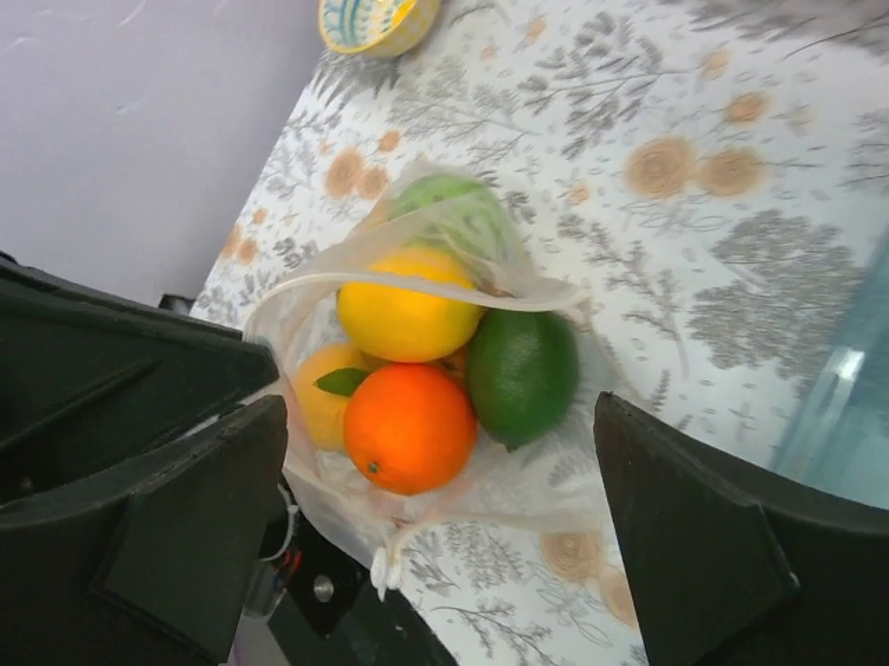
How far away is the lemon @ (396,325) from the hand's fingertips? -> 0.146 meters
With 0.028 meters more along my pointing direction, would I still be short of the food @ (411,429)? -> Yes
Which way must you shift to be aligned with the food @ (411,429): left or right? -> Left
